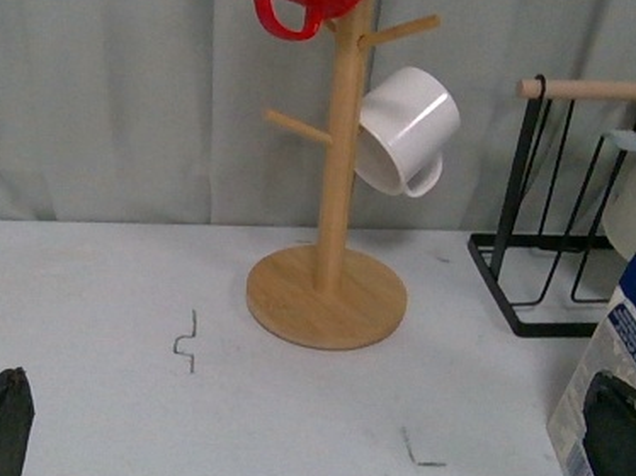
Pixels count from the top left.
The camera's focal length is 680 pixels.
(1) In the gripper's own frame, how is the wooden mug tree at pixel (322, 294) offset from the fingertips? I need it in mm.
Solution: Right 60 millimeters / down 233 millimeters / forward 351 millimeters
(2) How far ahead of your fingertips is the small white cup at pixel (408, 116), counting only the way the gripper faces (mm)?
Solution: Roughly 366 millimeters
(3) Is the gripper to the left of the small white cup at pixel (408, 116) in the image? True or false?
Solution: True
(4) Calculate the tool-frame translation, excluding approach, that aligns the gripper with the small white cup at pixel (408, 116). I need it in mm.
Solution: Right 113 millimeters / down 94 millimeters
